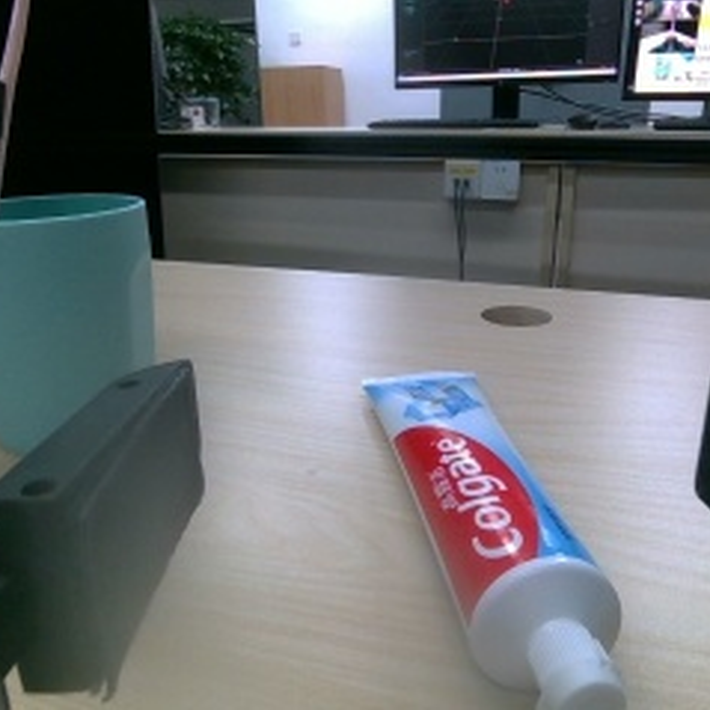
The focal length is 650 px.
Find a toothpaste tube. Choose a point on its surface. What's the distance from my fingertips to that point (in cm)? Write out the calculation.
Where the fingertips would meet: at (445, 390), depth ≈ 11.2 cm
Toothpaste tube: at (536, 598), depth ≈ 14.8 cm
Forward = object depth - fingertip depth = 14.8 - 11.2 = 3.6 cm
Right of the fingertips ≈ 2.4 cm
Down from the fingertips ≈ 5.0 cm
Distance = √(forward² + right² + down²) = √(3.6² + 2.4² + 5.0²) = 6.6 cm
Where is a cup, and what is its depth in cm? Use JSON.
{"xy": [40, 271], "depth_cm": 23.9}
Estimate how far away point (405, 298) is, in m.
0.50
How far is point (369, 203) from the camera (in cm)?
151.6
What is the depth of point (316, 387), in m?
0.34
